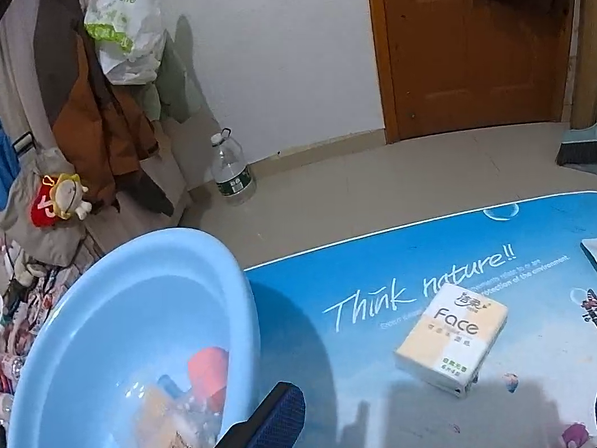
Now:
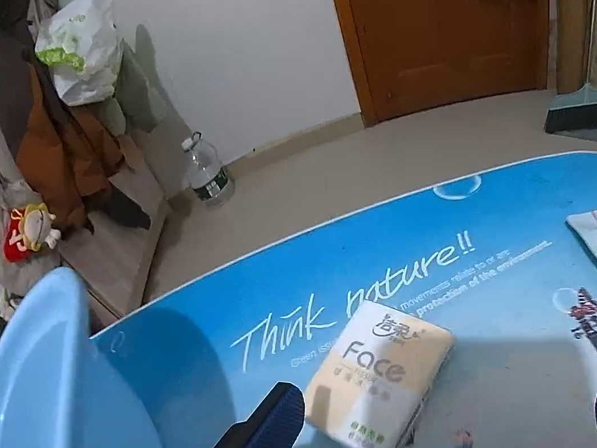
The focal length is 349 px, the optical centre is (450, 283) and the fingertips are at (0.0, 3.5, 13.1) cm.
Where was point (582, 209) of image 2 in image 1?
[592, 235]
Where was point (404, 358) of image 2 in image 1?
[477, 320]
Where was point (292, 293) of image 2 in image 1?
[374, 277]
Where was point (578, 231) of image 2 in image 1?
[589, 251]
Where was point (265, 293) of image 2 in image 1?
[349, 276]
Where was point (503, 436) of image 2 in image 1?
[537, 380]
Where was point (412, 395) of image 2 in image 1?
[483, 344]
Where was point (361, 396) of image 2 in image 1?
[449, 342]
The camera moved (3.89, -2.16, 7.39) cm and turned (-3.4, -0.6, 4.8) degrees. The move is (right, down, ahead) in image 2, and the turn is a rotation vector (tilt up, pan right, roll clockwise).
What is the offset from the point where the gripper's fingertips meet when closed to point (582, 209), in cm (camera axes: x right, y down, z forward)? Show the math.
Match in image 1: (592, 235)
Lens distortion: too large to triangulate
Depth ≈ 21.2 cm
Right of the camera ≈ 8.6 cm
Down from the camera ≈ -4.8 cm
From the fingertips = (right, down, depth) - fingertips = (8.6, -4.8, 21.2) - (0.0, 3.5, 13.1) = (8.6, -8.3, 8.1) cm
Between the fingers? no
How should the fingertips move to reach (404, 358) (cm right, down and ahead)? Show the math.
Match in image 1: (477, 320)
Lens distortion: small
Without the rotation = (477, 320) rotated by (3.4, 0.6, -4.8) degrees = (483, 297)
Parallax in x = 483 - 404 = 79 px
Pixels from centre = 483 - 450 = 33 px
Depth = (focal length * move right - pixels from centre * move ahead) / parallax = (349 * 3.89 - 33 * 7.39) / 79 = (1357.61 - 243.87) / 79 = 1113.74 / 79 = 14.1 cm
Right of the camera = (x - centre x) * depth / focal length = (404 - 450) * 14.1 / 349 = -1.9 cm
Down from the camera = (y - centre y) * depth / focal length = (358 - 283) * 14.1 / 349 = 3.0 cm
From the fingertips = (right, down, depth) - fingertips = (-1.9, 3.0, 14.1) - (0.0, 3.5, 13.1) = (-1.9, -0.5, 1.0) cm
Between the fingers? maybe
